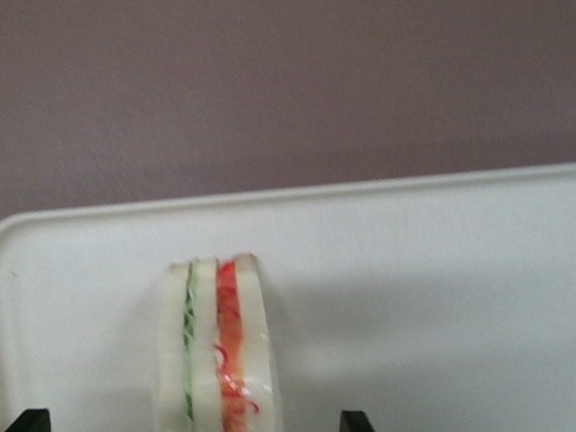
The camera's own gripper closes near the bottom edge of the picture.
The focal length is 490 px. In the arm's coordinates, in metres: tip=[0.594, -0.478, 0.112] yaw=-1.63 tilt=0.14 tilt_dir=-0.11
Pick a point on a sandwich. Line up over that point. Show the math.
Sandwich: at (214, 394)
Where the gripper would land: (203, 397)
Error right in the picture ≈ 0.004 m
Error up in the picture ≈ 0.000 m
Picture right, in the arm's axes = (cos(yaw), sin(yaw)) = (cos(-1.63), sin(-1.63)) = (-0.059, -0.998)
Picture up, in the arm's axes = (-sin(yaw), cos(yaw)) = (0.998, -0.059)
Move = error right * picture right + error up * picture up = 0.004 * (-0.059, -0.998) + 0.000 * (0.998, -0.059) = (0.000, -0.004) m
Goal = tip + move = (0.594, -0.478) + (0.000, -0.004) = (0.594, -0.482) m
Distance to move = sqrt(0.000^2 + (-0.004)^2) = 0.004 m
Lined up to begin with (within 0.02 m)? 0.004 < 0.02, so yes
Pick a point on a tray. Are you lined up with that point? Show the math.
Tray: at (460, 305)
Where the gripper would land: (203, 397)
Error right in the picture ≈ 0.138 m
Error up in the picture ≈ 0.022 m
Picture right, in the arm's axes = (cos(yaw), sin(yaw)) = (cos(-1.63), sin(-1.63)) = (-0.059, -0.998)
Picture up, in the arm's axes = (-sin(yaw), cos(yaw)) = (0.998, -0.059)
Move = error right * picture right + error up * picture up = 0.138 * (-0.059, -0.998) + 0.022 * (0.998, -0.059) = (0.014, -0.139) m
Goal = tip + move = (0.594, -0.478) + (0.014, -0.139) = (0.608, -0.617) m
Distance to move = sqrt(0.014^2 + (-0.139)^2) = 0.140 m
Lined up (within 0.02 m)? 0.140 >= 0.02, so no
